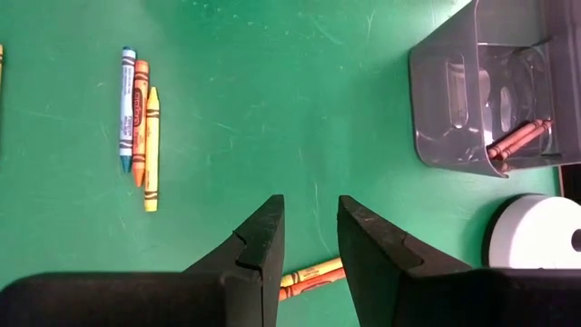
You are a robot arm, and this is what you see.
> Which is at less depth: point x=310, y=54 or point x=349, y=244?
point x=349, y=244
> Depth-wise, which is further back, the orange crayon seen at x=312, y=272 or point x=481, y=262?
point x=481, y=262
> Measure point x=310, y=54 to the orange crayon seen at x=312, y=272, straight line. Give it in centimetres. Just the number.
18.7
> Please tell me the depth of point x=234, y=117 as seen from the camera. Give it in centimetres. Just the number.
24.1
